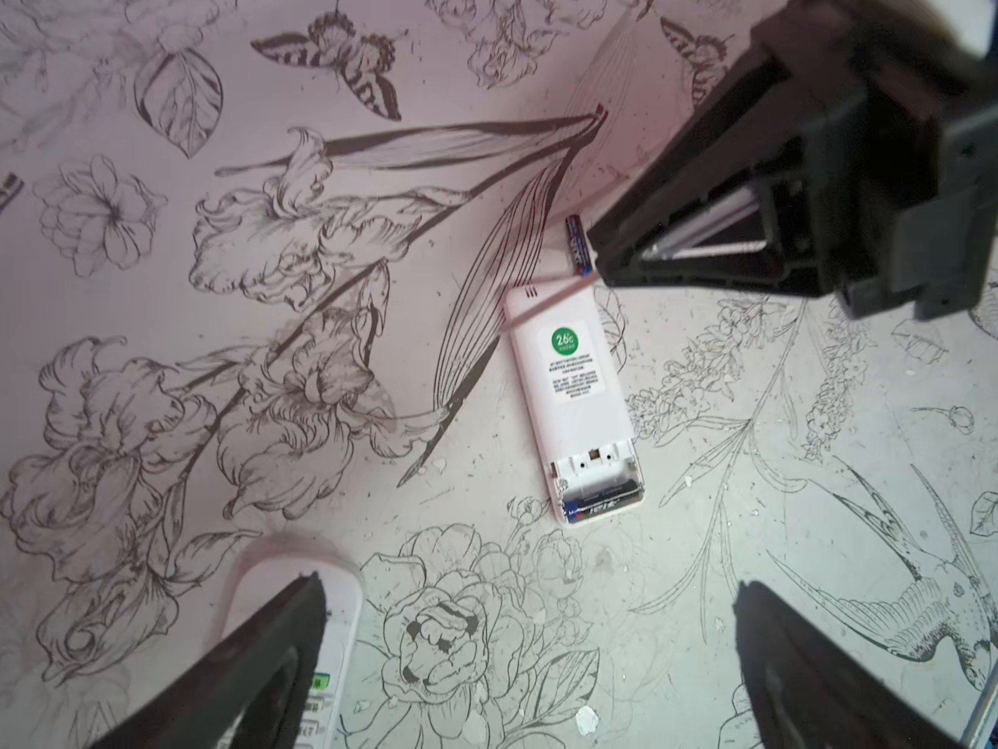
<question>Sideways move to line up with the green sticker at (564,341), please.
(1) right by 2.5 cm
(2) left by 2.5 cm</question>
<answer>(1) right by 2.5 cm</answer>
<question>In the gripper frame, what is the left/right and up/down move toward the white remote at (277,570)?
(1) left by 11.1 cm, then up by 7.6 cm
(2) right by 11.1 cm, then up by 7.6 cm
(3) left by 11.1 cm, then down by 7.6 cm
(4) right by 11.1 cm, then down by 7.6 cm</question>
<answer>(3) left by 11.1 cm, then down by 7.6 cm</answer>
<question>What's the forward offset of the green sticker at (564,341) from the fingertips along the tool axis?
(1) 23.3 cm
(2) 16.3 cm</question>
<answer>(2) 16.3 cm</answer>
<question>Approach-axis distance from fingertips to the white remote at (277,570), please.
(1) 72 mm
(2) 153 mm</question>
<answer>(1) 72 mm</answer>
